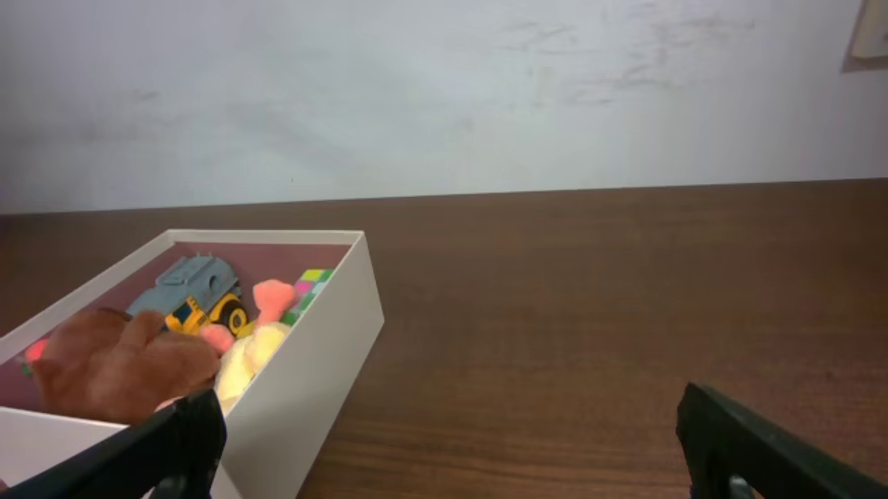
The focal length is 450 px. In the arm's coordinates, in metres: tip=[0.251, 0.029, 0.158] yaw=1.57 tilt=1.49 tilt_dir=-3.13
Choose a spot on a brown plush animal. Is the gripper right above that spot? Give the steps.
Brown plush animal: pixel (115, 366)
Where the gripper would land: below the picture
Error right in the picture ≈ -0.210 m
Error up in the picture ≈ 0.134 m
Picture right, in the arm's axes = (cos(yaw), sin(yaw)) = (cos(1.57), sin(1.57)) = (0.001, 1.000)
Picture up, in the arm's axes = (-sin(yaw), cos(yaw)) = (-1.000, 0.001)
Move = error right × picture right + error up × picture up = -0.210 × (0.001, 1.000) + 0.134 × (-1.000, 0.001) = (-0.134, -0.210) m
Goal = tip + move = (0.251, 0.029) + (-0.134, -0.210) = (0.117, -0.181) m
Distance to move = √((-0.134)² + (-0.210)²) = 0.249 m
Lined up (within 0.02 m)? 0.249 ≥ 0.02, so no
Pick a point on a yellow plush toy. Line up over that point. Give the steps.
Yellow plush toy: pixel (247, 355)
Where the gripper would land: below the picture
Error right in the picture ≈ -0.131 m
Error up in the picture ≈ 0.141 m
Picture right, in the arm's axes = (cos(yaw), sin(yaw)) = (cos(1.57), sin(1.57)) = (0.001, 1.000)
Picture up, in the arm's axes = (-sin(yaw), cos(yaw)) = (-1.000, 0.001)
Move = error right × picture right + error up × picture up = -0.131 × (0.001, 1.000) + 0.141 × (-1.000, 0.001) = (-0.141, -0.131) m
Goal = tip + move = (0.251, 0.029) + (-0.141, -0.131) = (0.110, -0.102) m
Distance to move = √((-0.141)² + (-0.131)²) = 0.192 m
Lined up already (within 0.02 m)? 0.192 ≥ 0.02, so no
